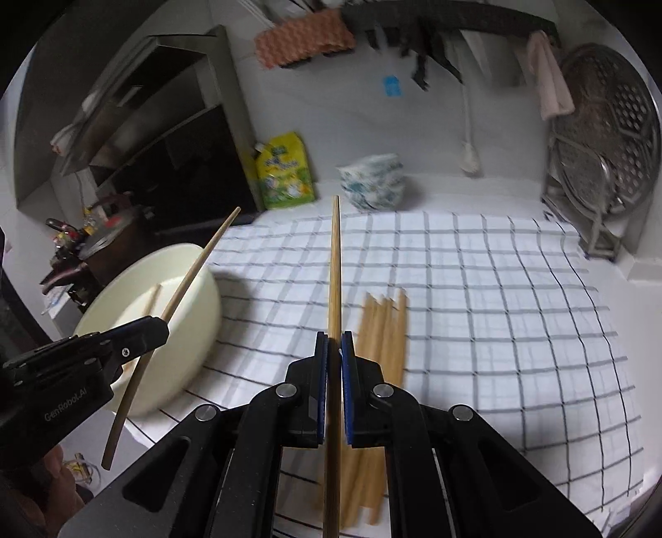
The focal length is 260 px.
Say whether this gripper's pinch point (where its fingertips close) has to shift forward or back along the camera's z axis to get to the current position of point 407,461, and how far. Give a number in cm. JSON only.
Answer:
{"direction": "back", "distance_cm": 8.3}

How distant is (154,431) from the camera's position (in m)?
0.192

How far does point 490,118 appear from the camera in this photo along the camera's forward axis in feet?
1.149

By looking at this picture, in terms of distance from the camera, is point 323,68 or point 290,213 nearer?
point 323,68

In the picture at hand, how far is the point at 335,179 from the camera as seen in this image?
1.804ft

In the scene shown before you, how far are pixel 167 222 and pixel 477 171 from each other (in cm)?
88.4

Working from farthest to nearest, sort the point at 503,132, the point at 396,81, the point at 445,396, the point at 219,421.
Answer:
the point at 503,132 > the point at 396,81 > the point at 445,396 > the point at 219,421

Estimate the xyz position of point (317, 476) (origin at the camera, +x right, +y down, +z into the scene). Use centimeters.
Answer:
(-1.2, 15.3, 15.6)

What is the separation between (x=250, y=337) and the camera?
0.288 m

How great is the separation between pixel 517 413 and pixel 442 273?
19.6 cm

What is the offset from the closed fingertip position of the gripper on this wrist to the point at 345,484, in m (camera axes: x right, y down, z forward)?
(0.008, 0.115, 0.017)

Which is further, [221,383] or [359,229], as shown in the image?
[359,229]

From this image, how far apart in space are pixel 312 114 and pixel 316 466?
23.19 inches

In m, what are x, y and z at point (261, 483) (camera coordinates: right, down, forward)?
(-0.015, 0.043, 0.040)

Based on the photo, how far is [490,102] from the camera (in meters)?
0.326

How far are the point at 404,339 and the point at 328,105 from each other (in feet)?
1.564

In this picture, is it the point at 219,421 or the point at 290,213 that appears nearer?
the point at 219,421

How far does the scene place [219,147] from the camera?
0.479 meters

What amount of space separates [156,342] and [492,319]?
0.987ft

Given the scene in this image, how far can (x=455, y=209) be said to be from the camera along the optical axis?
42.9cm

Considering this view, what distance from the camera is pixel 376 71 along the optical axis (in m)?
0.363

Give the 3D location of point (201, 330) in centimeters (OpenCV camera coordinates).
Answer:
(-14.6, 5.4, 25.2)

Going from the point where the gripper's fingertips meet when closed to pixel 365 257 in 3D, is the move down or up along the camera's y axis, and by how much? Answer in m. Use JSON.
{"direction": "up", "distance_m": 0.071}

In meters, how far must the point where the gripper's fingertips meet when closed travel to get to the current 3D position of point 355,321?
0.148

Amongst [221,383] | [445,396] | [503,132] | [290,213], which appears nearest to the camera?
[445,396]

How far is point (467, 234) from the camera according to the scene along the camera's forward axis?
34.2 centimetres

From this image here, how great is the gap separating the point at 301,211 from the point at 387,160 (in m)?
0.236
